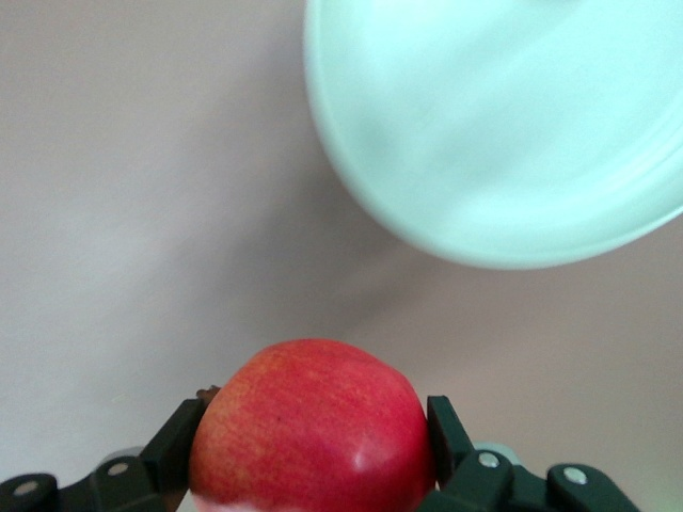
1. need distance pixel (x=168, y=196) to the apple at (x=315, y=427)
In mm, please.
About 200 millimetres.
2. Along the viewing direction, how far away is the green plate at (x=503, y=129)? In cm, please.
About 22 centimetres.
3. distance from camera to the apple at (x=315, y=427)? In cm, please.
About 11 centimetres.
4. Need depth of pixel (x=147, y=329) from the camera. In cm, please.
About 32 centimetres.
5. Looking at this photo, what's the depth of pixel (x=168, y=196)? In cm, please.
About 26 centimetres.
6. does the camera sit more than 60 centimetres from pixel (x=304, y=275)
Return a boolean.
False
